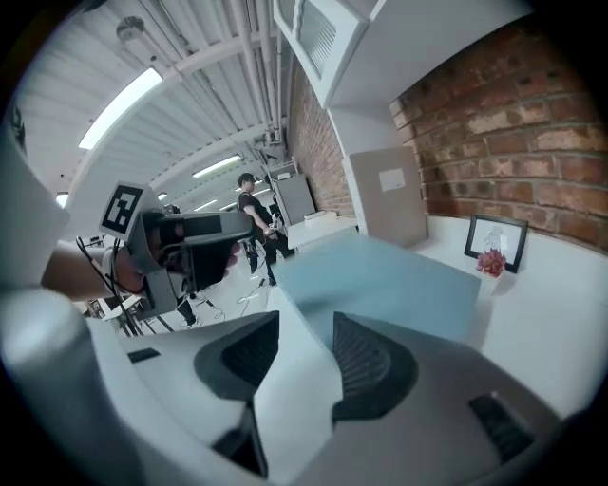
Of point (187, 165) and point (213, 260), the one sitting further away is point (187, 165).
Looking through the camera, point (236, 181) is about 386 cm away.
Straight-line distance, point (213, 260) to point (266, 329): 14 cm.
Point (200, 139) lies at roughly 210 cm from the camera.
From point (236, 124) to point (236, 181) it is 189 cm.
